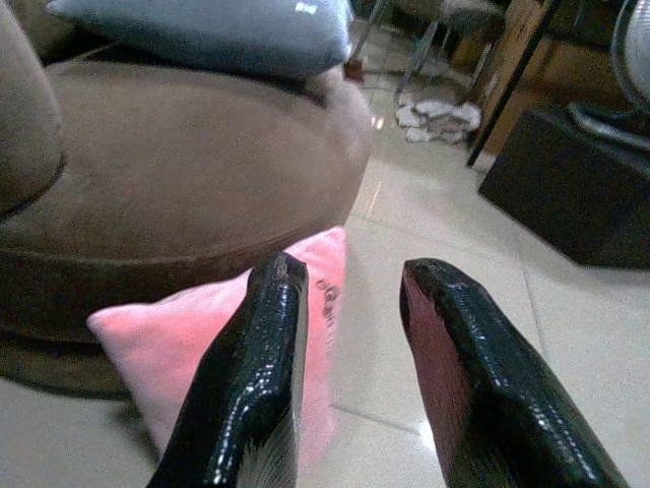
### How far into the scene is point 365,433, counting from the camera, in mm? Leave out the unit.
675

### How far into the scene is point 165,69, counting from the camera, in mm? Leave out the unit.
605

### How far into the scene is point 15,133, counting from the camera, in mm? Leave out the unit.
370

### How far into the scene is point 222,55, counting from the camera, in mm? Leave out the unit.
588

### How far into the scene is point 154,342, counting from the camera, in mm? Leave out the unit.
356

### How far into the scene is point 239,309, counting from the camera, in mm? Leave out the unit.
71

